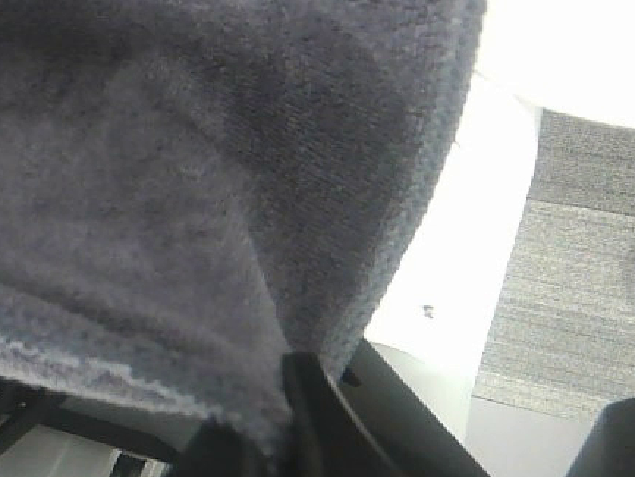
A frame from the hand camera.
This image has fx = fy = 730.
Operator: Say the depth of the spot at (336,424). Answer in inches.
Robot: About 3.7 inches.
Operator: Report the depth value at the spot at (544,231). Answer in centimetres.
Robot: About 114.5 centimetres.
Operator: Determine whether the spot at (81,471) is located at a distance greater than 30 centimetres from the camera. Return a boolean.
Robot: True
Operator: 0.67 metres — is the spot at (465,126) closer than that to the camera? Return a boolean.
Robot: True
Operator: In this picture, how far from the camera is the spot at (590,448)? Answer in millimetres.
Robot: About 182 millimetres.
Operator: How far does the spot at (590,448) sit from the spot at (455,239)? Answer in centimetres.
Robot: About 25.4 centimetres.
